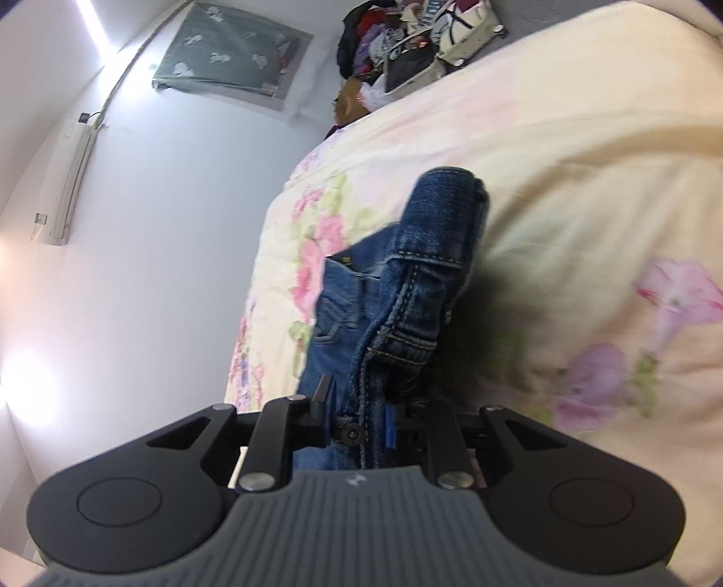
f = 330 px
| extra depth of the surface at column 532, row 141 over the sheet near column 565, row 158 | 0.04 m |
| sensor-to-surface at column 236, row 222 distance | 2.13 m |
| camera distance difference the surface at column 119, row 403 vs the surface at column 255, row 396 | 1.14 m |
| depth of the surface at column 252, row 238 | 2.18 m |
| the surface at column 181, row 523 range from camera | 0.04 m |
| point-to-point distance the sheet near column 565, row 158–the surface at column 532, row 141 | 0.04 m |
